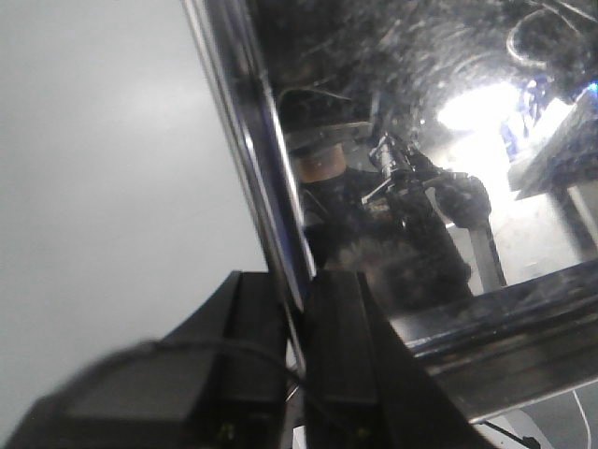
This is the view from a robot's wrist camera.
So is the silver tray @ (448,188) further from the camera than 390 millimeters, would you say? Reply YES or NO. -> NO
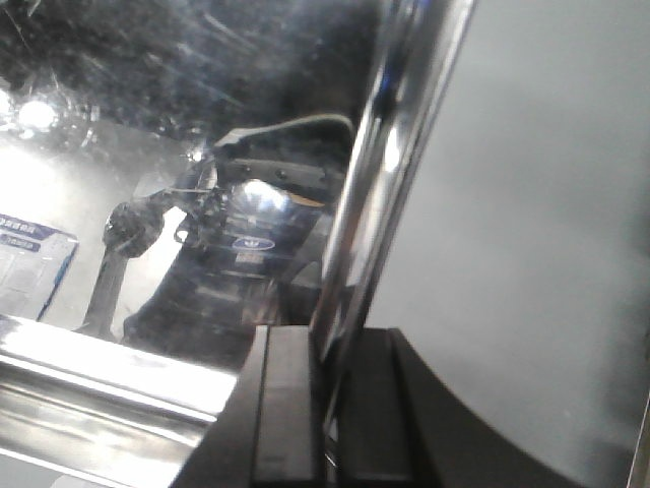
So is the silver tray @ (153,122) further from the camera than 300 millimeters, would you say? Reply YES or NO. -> NO
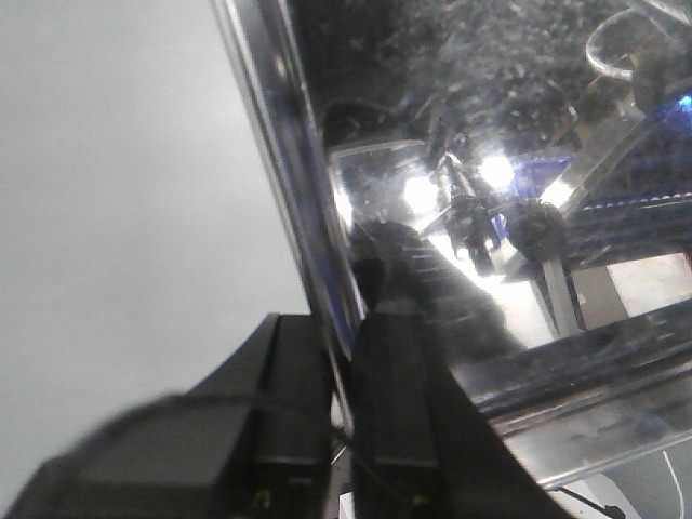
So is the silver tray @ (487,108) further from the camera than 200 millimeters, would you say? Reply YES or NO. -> NO
